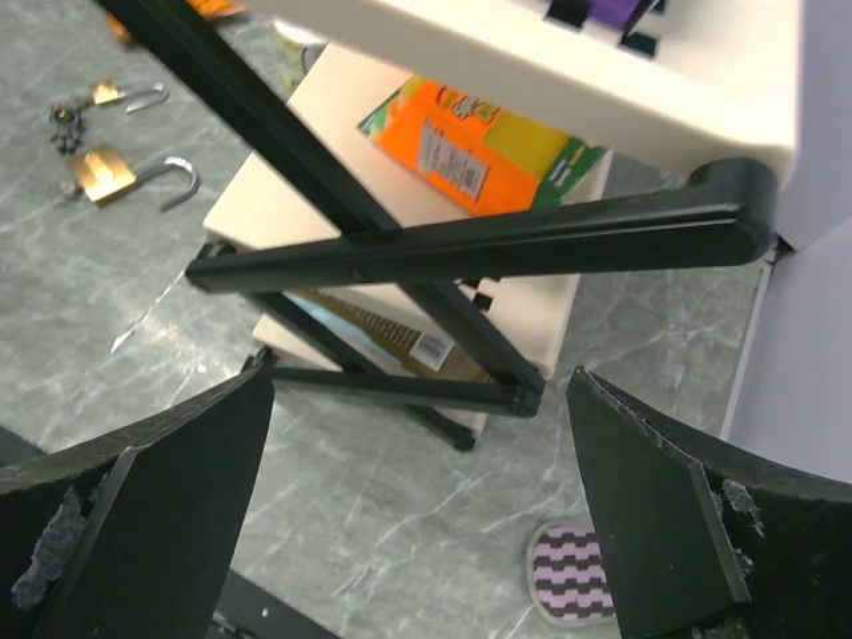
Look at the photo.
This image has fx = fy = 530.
**Question:** I'm aiming for the black folding rack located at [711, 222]: left or right from here? Answer in JSON.
**Answer:** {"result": "right"}

**Question:** Along the approach direction, how far is the black folding rack past the fingertips in mm? Answer in JSON.
**Answer:** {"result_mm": 30}

